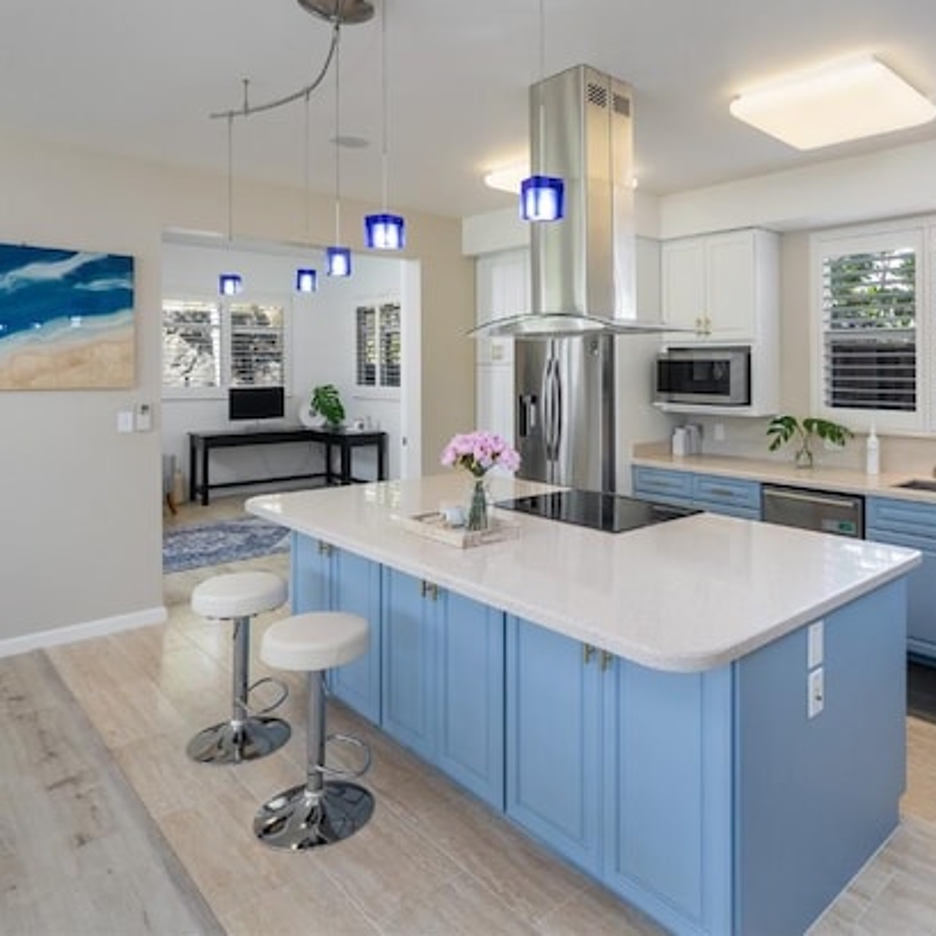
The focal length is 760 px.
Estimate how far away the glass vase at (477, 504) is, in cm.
263.9
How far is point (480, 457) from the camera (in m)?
2.695
